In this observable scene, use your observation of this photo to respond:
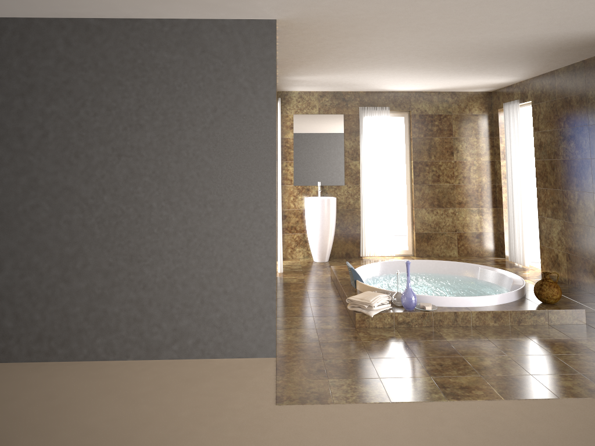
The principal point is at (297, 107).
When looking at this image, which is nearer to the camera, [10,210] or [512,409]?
[512,409]

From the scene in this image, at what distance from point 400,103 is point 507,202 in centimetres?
209

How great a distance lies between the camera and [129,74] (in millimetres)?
3801

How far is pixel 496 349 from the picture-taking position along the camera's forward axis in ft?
12.3

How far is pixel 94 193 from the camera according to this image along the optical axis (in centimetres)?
369

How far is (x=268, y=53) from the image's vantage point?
152 inches

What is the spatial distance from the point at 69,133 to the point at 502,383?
3413mm

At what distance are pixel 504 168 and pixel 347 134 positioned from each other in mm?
2388

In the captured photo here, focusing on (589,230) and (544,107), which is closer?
(589,230)

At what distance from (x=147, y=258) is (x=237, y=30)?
5.96ft

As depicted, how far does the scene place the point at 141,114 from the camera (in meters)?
3.77

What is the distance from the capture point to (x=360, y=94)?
7734mm

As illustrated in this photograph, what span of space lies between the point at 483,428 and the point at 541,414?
40 cm

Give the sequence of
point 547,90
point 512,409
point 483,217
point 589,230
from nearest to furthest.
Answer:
1. point 512,409
2. point 589,230
3. point 547,90
4. point 483,217

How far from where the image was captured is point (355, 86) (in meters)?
7.23

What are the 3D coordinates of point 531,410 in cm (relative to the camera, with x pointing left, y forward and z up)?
(-132, 282, -170)

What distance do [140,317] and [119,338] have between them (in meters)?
0.20

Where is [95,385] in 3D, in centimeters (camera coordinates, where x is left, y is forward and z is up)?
(127, 316, -175)

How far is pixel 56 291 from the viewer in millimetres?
3603

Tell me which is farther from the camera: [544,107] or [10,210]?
[544,107]

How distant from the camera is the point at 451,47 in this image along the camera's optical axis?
4.88 m

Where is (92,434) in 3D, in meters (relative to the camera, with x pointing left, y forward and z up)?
(1.06, 2.59, -1.69)

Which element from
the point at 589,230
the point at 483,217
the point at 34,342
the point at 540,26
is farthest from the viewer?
the point at 483,217
